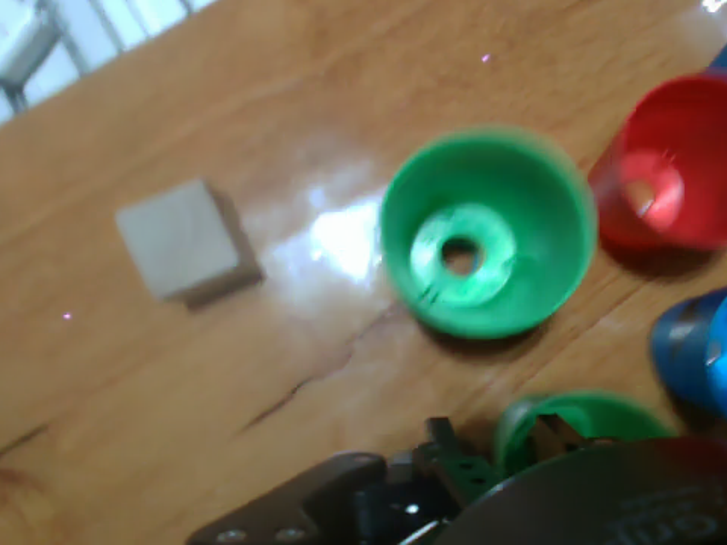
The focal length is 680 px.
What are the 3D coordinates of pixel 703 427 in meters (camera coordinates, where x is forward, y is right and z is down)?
(0.367, 0.184, 0.084)

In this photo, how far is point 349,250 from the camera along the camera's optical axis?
1.264 ft

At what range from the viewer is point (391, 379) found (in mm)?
378

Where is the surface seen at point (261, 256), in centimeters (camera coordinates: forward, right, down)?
(38.7, -5.8, -0.9)

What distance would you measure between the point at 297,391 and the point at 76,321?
130 millimetres

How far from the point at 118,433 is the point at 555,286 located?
25.4 cm

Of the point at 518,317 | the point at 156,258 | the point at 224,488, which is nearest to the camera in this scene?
the point at 518,317

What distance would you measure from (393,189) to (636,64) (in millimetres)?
218

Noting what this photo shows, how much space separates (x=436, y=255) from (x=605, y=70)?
0.155 meters

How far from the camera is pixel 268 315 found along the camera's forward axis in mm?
384

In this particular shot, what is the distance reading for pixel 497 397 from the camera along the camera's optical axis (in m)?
0.374

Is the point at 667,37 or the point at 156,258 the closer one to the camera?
the point at 156,258

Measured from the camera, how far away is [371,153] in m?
0.389

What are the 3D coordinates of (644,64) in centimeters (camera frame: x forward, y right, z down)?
(38.5, 15.9, -11.8)

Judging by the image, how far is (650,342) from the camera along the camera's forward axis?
37.1 cm

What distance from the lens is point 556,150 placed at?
0.384m

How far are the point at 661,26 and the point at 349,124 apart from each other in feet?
0.607

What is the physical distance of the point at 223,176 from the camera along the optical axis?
1.288 feet

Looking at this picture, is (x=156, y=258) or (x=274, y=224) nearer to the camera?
(x=156, y=258)

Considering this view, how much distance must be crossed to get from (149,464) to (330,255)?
15.2cm

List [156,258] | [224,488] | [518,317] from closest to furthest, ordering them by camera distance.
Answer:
[518,317] → [156,258] → [224,488]

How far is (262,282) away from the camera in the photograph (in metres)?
0.386
